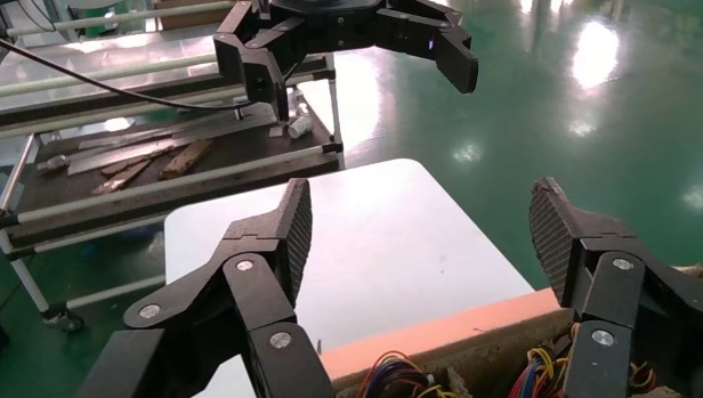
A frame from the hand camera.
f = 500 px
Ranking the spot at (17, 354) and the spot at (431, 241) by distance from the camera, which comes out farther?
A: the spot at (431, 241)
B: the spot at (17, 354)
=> B
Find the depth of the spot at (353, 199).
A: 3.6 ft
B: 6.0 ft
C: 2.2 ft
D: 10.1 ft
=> A
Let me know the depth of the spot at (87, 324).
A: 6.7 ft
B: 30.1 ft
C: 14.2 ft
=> A
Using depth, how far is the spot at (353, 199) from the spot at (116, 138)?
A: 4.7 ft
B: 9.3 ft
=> A
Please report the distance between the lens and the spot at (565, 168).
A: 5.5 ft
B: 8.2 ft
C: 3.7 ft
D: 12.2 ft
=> B
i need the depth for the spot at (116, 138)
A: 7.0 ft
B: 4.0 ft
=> A
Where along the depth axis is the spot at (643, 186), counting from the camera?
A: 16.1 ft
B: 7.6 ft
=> B
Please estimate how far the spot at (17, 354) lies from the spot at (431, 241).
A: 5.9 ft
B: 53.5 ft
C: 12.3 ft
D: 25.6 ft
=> A
